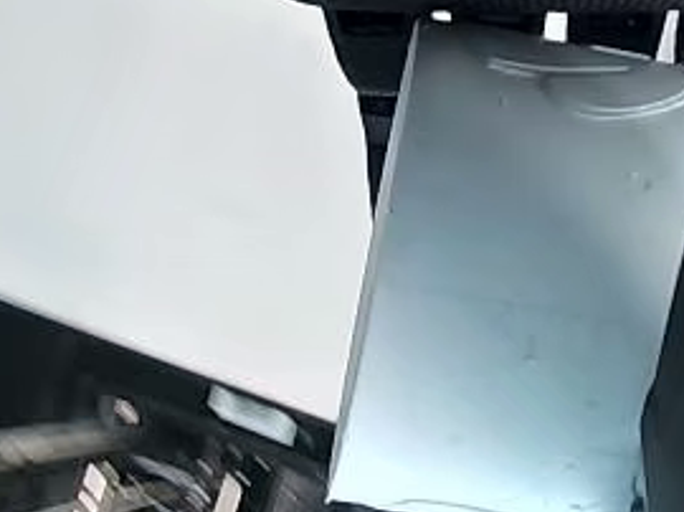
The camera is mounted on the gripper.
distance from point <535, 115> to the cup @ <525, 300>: 2.4 centimetres
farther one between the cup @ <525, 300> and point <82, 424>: point <82, 424>
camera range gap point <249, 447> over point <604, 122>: 44.6 centimetres
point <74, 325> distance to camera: 61.2 centimetres
